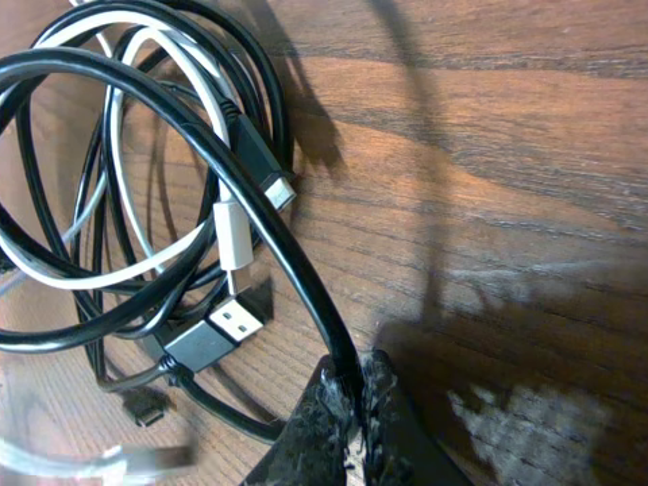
**Question:** Distance of the surface at 424,34 from the lens?
**Answer:** 91 millimetres

**Question:** Along the viewing direction, how far away is the surface at 23,389?
**Answer:** 359 millimetres

**Question:** What's the camera's distance to the USB plug at pixel 222,324?
**Answer:** 129 millimetres

